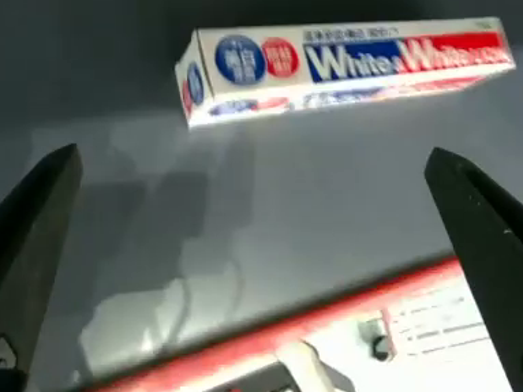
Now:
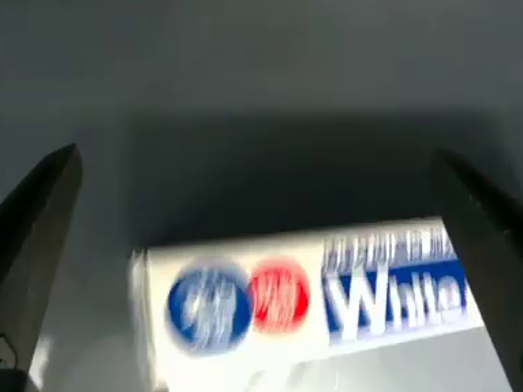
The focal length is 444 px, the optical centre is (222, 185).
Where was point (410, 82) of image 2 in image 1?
out of view
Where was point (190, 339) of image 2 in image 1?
[231, 79]
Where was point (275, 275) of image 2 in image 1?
[275, 46]
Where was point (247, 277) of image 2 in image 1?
[259, 46]
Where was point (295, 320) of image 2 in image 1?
[292, 71]
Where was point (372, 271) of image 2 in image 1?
[333, 45]
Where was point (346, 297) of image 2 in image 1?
[320, 59]
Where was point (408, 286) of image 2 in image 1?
[357, 57]
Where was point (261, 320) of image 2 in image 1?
[272, 70]
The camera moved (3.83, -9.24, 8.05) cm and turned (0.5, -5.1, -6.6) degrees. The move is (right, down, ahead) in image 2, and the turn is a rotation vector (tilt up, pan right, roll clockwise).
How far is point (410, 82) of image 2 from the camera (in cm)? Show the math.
Match in image 1: out of view, so can't triangulate
Depth by eye ≈ 23.2 cm
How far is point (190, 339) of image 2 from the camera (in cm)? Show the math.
Match in image 1: (231, 79)
Lens distortion: small
With the camera's turn undone = (231, 79) rotated by (-0.5, 5.1, 6.6) degrees = (283, 86)
Disparity in y = 86 − 339 = -253 px
Pixels from centre = 86 − 185 = -99 px
Depth = (focal length × move down − pixels from centre × move ahead) ÷ disparity = (444 × (-9.24) − (-99) × 8.05) ÷ (-253) = (-4102.56 − (-796.95)) ÷ (-253) = -3305.61 ÷ (-253) = 13.1 cm
